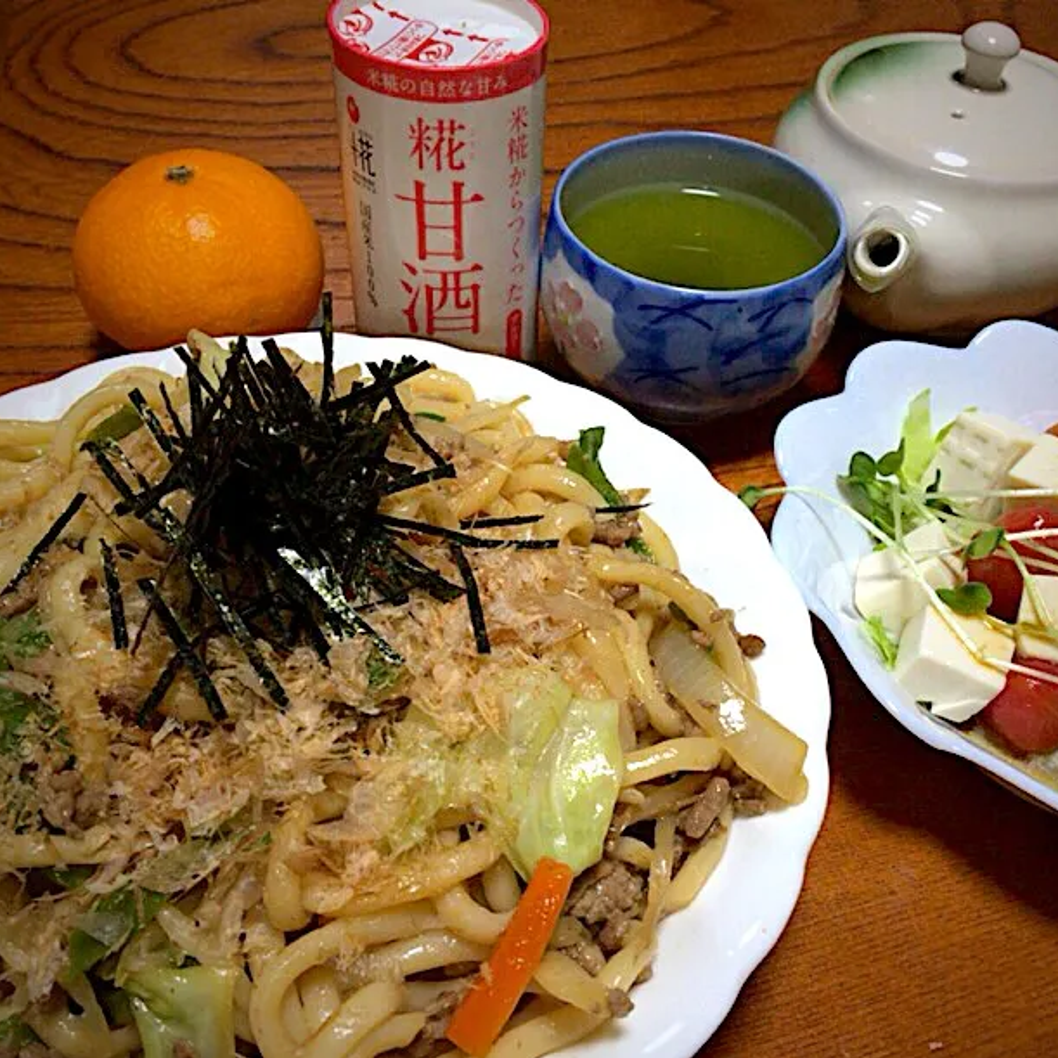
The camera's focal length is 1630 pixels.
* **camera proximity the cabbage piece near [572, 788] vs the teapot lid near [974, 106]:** The cabbage piece.
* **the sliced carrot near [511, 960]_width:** 1.0 cm.
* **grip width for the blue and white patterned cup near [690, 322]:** 8.2 cm.
